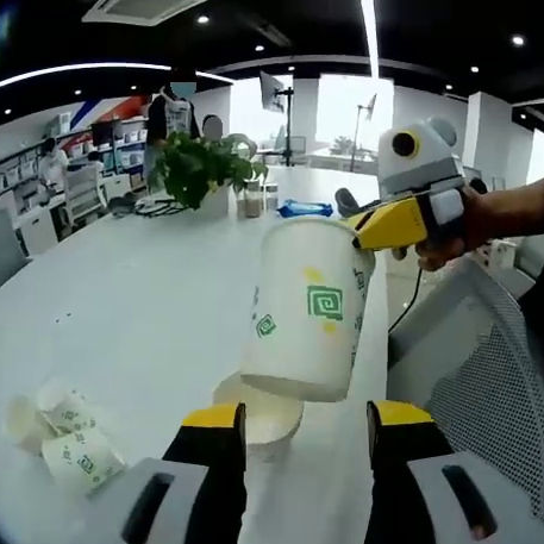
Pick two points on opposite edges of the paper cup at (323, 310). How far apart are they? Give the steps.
Physical size ≈ 5.7 cm
Edge pixels: (254, 296), (362, 318)
Apparent size = √((362 - 254)² + (318 - 296)²) = 110 px
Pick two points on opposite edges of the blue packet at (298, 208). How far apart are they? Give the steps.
Physical size ≈ 16.9 cm
Edge pixels: (280, 208), (331, 208)
Apparent size = 331 - 280 = 51 px
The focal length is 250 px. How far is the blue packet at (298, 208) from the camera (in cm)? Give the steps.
Depth = focal length × physical size / apparent size = 250 × 16.9 / 51 = 82.8 cm
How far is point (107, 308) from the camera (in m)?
0.388
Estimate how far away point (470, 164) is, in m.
3.520
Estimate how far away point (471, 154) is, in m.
3.423
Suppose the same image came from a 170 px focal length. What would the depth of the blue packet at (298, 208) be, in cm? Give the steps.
Depth = focal length × physical size / apparent size = 170 × 16.9 / 51 = 56.3 cm
